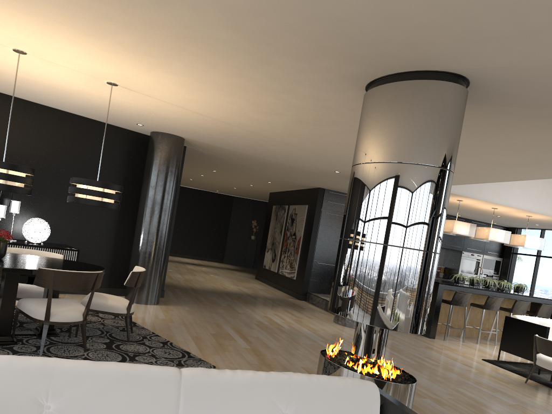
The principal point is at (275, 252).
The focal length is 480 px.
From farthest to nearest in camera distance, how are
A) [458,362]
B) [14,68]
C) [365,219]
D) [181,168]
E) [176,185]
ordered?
[181,168]
[176,185]
[458,362]
[14,68]
[365,219]

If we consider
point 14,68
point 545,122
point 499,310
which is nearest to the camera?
point 545,122

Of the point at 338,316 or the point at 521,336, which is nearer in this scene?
the point at 521,336

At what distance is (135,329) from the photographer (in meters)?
5.82

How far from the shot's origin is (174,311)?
7449 millimetres

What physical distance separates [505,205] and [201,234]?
12014 millimetres

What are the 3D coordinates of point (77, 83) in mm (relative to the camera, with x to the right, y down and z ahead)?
(-2216, -1888, 5322)

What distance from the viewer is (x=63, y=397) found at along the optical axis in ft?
5.89

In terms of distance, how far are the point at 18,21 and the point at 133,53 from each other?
875mm

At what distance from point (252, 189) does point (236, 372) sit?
12.9 m

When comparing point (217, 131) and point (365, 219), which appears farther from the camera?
point (217, 131)

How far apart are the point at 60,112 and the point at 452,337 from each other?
8102 mm

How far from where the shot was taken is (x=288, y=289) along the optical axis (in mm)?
12186

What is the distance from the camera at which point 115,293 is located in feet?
26.0

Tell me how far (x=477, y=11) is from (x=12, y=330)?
491cm

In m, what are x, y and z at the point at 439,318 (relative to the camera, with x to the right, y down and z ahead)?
(3.32, 1.33, 9.66)

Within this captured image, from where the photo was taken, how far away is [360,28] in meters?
2.87

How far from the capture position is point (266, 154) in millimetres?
7933

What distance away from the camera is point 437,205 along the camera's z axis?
11.0 ft

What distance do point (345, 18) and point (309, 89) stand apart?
142 cm

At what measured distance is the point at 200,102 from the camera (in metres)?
5.23

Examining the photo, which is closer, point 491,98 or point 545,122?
point 491,98

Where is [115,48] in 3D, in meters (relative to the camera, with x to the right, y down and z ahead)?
(-1.33, -1.69, 3.95)
